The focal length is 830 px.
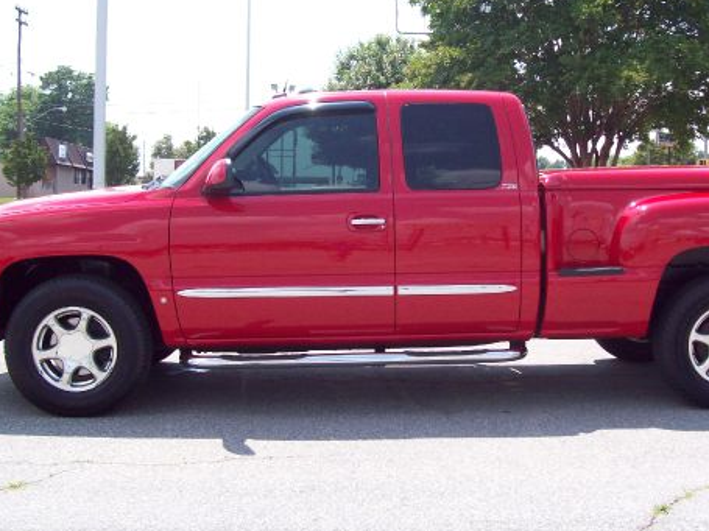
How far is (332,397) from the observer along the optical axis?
579 centimetres

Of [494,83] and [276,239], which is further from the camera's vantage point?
[494,83]

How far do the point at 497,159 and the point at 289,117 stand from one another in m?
1.34

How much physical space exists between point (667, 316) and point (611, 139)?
2251 centimetres

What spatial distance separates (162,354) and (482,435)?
2450 millimetres

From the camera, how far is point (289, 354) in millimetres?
5335

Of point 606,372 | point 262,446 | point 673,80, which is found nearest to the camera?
point 262,446

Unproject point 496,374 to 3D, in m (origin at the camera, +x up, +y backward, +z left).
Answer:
(-0.85, -6.43, -1.10)

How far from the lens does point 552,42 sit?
22.9 m

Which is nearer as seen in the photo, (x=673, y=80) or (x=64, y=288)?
(x=64, y=288)

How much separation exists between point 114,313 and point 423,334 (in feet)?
6.18

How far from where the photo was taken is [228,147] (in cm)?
522

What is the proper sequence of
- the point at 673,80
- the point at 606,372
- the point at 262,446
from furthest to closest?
the point at 673,80, the point at 606,372, the point at 262,446

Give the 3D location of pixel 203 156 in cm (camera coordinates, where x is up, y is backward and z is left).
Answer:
(70, -533, 96)

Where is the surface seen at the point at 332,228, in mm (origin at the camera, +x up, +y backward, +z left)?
(227, -5031, 130)

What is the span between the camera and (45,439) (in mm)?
4908

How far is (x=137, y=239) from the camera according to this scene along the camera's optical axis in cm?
509

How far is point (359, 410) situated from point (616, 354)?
2484 mm

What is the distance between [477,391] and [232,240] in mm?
2099

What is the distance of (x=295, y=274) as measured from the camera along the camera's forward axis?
16.6ft

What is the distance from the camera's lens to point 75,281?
5.20 metres

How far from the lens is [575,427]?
16.4ft
